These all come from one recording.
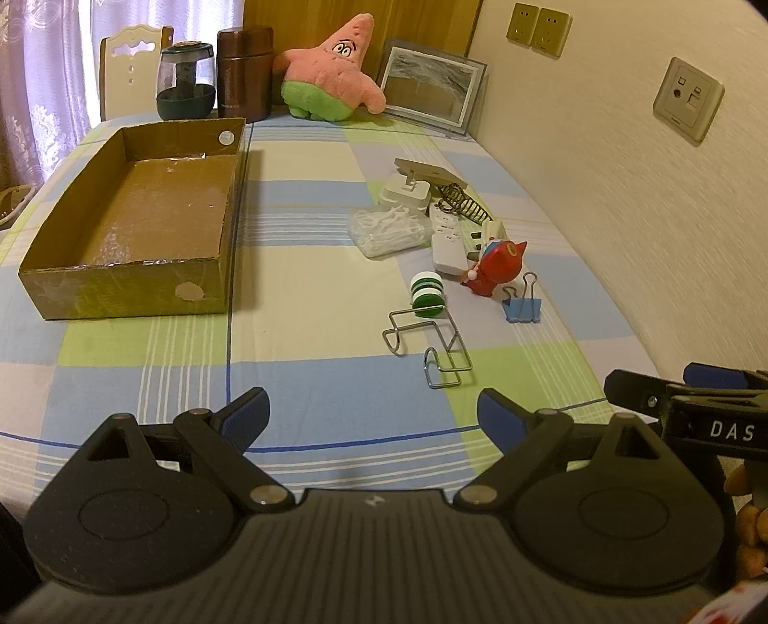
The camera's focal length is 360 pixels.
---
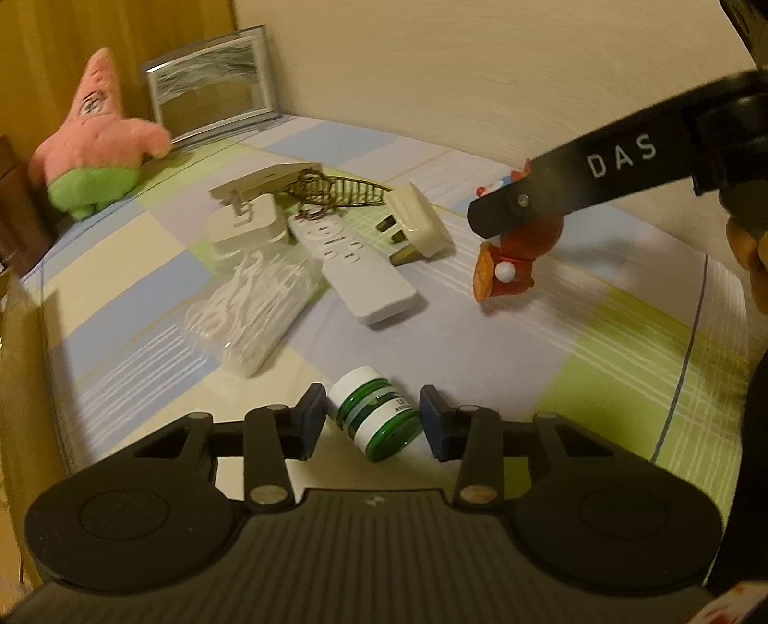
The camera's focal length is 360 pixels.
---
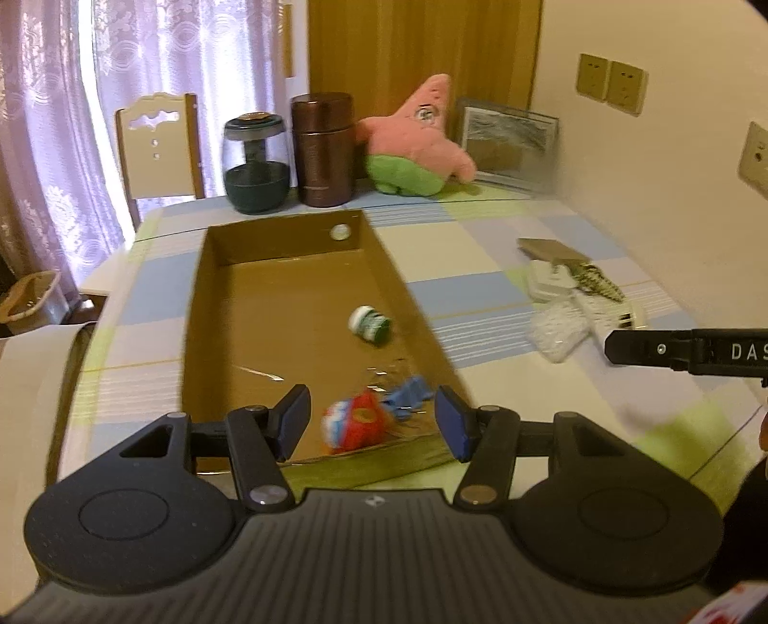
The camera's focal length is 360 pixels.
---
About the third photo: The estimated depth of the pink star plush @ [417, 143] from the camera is fifty-six centimetres.
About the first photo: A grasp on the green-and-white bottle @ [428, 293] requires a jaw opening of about three centimetres.
